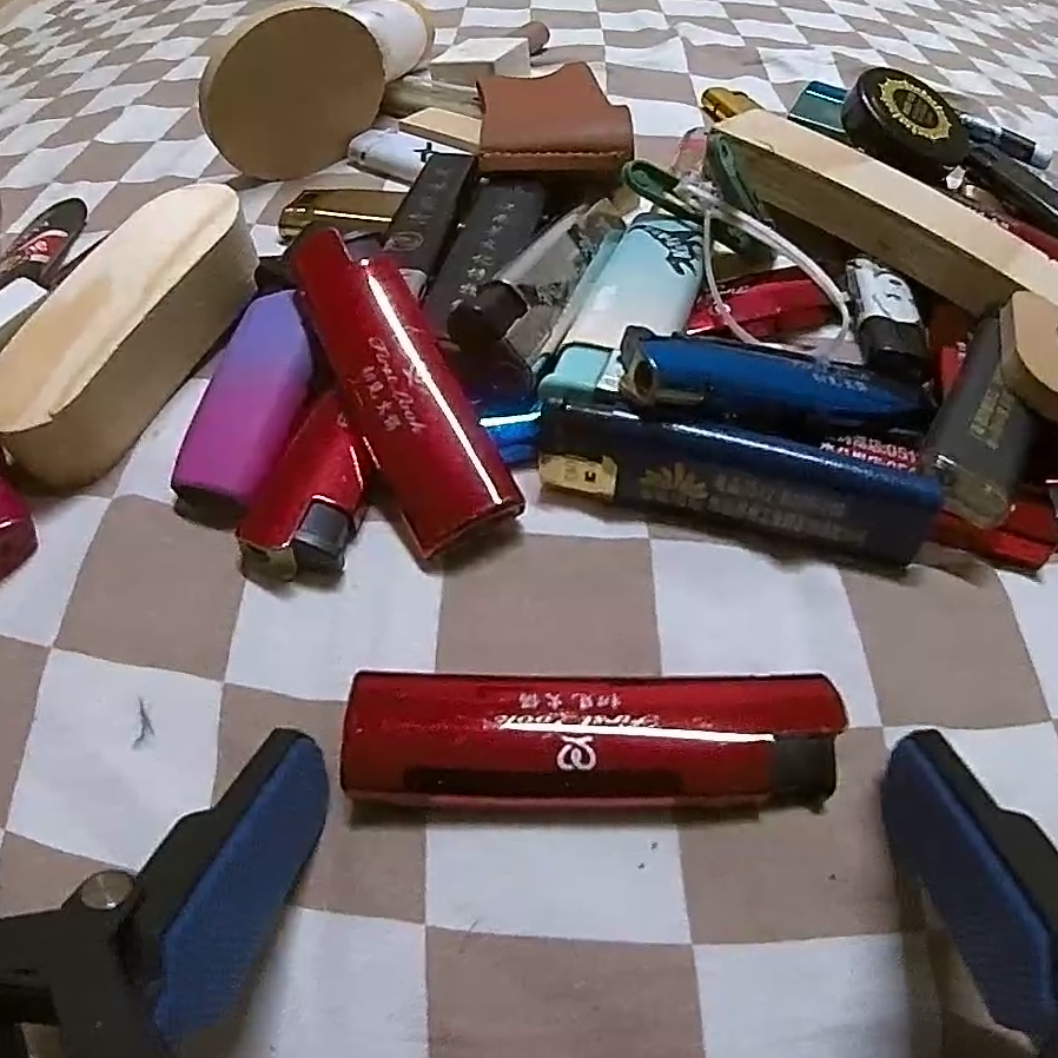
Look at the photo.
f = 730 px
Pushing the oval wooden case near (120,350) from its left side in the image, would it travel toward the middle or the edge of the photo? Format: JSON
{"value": "the middle"}
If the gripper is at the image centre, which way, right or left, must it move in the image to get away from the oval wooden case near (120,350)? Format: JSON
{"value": "right"}
